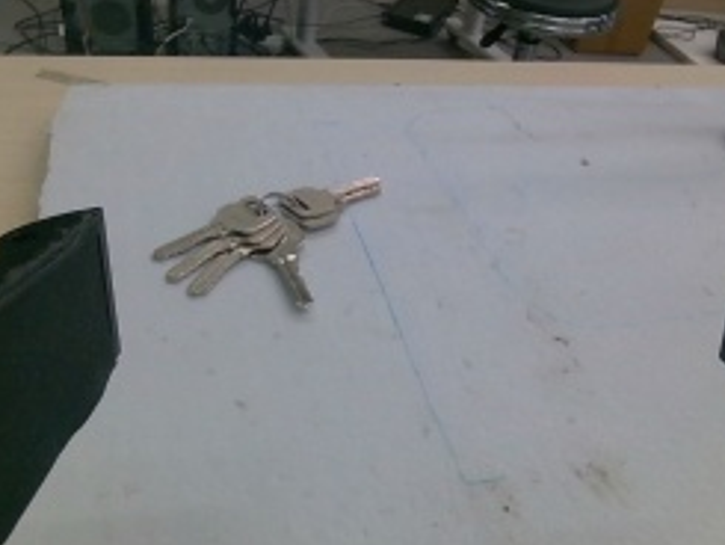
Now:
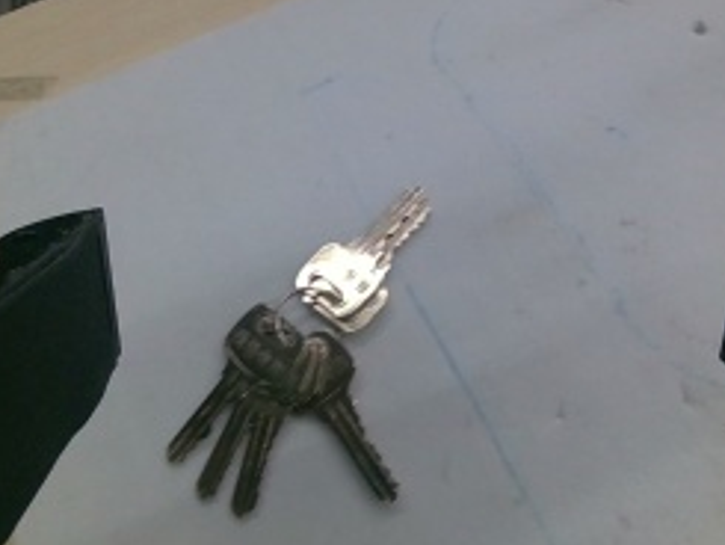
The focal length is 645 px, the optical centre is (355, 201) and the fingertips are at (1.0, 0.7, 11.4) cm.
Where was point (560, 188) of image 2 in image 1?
[472, 204]
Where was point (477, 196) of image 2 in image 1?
[415, 193]
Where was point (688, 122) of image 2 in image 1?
[565, 198]
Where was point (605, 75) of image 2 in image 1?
[517, 165]
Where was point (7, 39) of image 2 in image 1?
[119, 66]
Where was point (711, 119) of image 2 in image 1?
[582, 201]
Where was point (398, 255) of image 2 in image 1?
[351, 204]
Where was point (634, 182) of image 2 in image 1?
[522, 213]
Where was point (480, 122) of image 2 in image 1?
[428, 164]
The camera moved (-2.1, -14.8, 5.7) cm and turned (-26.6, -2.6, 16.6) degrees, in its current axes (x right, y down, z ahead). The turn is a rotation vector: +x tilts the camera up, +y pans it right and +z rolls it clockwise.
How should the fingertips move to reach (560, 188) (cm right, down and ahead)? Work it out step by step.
In image 1: (472, 204)
Lens distortion: small
Corrected for the turn = (472, 204) rotated by (26.6, 2.6, -16.6) degrees = (467, -161)
Shift in y = -161 − 188 = -349 px
Pixels from centre = -161 − 201 = -362 px
Depth = (focal length × move down − pixels from centre × move ahead) ÷ shift = (645 × (-14.8) − (-362) × 5.7) ÷ (-349) = (-9546 − (-2063.4)) ÷ (-349) = -7482.6 ÷ (-349) = 21.4 cm
Right of the camera = (x − centre x) × depth ÷ focal length = (560 − 355) × 21.4 ÷ 645 = 6.8 cm
Down from the camera = (y − centre y) × depth ÷ focal length = (188 − 201) × 21.4 ÷ 645 = -0.4 cm
From the fingertips = (right, down, depth) − fingertips = (6.8, -0.4, 21.4) − (1.0, 0.7, 11.4) = (5.8, -1.1, 10.0) cm
Between the fingers? no
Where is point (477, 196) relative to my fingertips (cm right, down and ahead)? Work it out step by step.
In image 1: (415, 193)
Lens distortion: small
Corrected for the turn = (415, 193) rotated by (26.6, 2.6, -16.6) degrees = (401, -154)
Shift in y = -154 − 196 = -350 px
Pixels from centre = -154 − 201 = -355 px
Depth = (focal length × move down − pixels from centre × move ahead) ÷ shift = (645 × (-14.8) − (-355) × 5.7) ÷ (-350) = (-9546 − (-2023.5)) ÷ (-350) = -7522.5 ÷ (-350) = 21.5 cm
Right of the camera = (x − centre x) × depth ÷ focal length = (477 − 355) × 21.5 ÷ 645 = 4.1 cm
Down from the camera = (y − centre y) × depth ÷ focal length = (196 − 201) × 21.5 ÷ 645 = -0.2 cm
From the fingertips = (right, down, depth) − fingertips = (4.1, -0.2, 21.5) − (1.0, 0.7, 11.4) = (3.1, -0.9, 10.1) cm
Between the fingers? no
